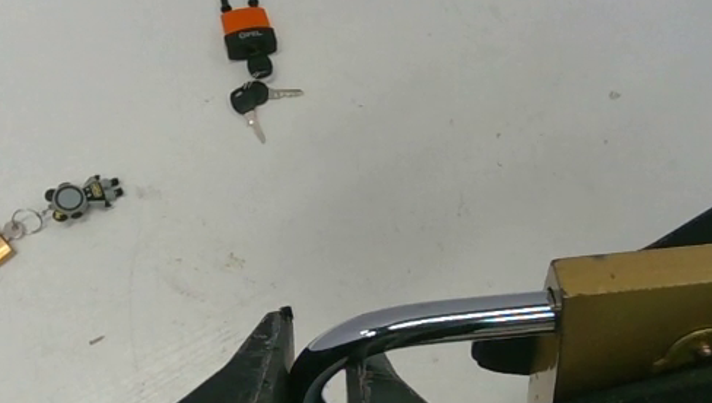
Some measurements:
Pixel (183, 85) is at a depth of 22.9 inches.
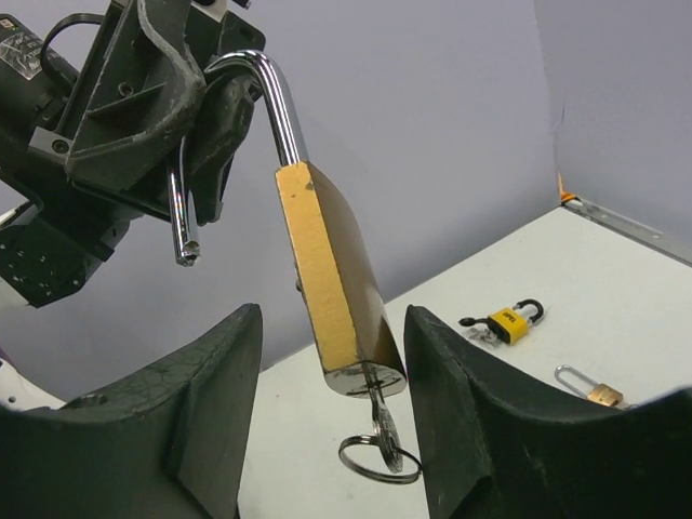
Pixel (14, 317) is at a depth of 26.2 inches.
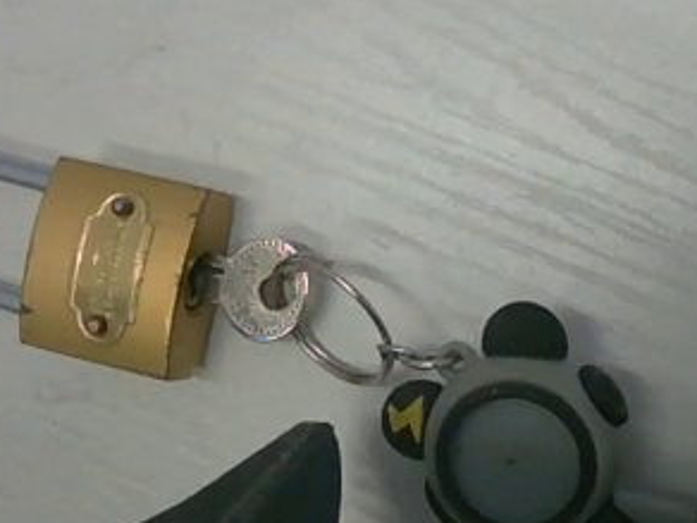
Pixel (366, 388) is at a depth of 6.3 inches.
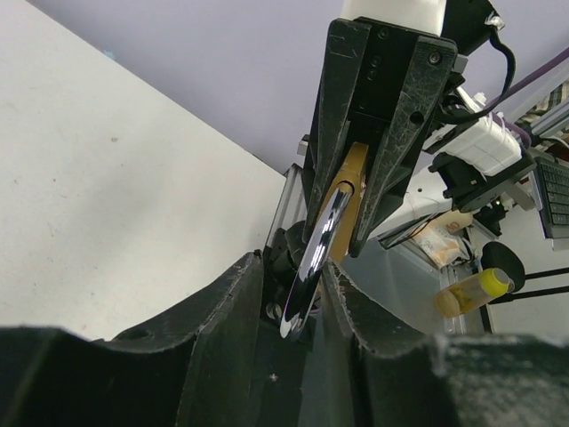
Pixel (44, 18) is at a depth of 28.5 inches.
